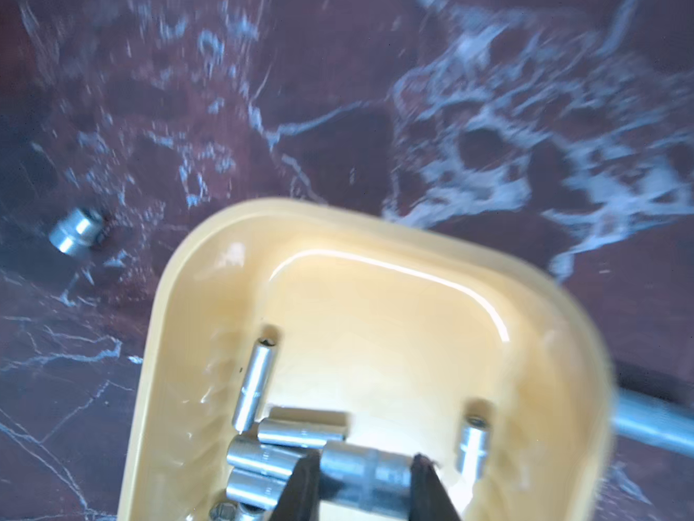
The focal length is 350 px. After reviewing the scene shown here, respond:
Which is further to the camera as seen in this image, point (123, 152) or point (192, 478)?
point (123, 152)

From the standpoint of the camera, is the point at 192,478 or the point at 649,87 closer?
the point at 649,87

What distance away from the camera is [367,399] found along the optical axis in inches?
7.35

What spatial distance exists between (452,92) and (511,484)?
0.567 ft

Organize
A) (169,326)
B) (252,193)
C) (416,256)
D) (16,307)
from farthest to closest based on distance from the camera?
(16,307) > (252,193) > (416,256) > (169,326)

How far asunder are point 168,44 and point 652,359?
294 millimetres

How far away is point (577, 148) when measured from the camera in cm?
16.5

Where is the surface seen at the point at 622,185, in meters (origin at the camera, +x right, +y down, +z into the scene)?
(0.129, -0.032, 0.161)

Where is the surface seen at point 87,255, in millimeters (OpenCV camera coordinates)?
(-157, -2, 220)

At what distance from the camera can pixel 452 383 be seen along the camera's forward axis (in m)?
0.176

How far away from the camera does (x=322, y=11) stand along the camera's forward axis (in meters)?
0.186

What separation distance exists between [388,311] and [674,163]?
147 millimetres

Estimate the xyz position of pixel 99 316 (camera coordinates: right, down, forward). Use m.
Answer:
(-0.151, 0.032, 0.220)

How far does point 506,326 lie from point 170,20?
0.772ft

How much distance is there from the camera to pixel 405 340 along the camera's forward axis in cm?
18.1

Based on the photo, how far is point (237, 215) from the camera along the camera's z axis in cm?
12.8

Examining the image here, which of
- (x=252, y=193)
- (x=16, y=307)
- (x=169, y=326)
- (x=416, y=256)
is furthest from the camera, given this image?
(x=16, y=307)

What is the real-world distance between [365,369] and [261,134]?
0.427 feet

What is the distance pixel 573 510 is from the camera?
110 mm

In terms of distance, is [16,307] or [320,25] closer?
[320,25]

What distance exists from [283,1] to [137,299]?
0.176 metres

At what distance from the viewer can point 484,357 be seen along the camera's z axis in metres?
0.172

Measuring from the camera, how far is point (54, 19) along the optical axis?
0.217 metres
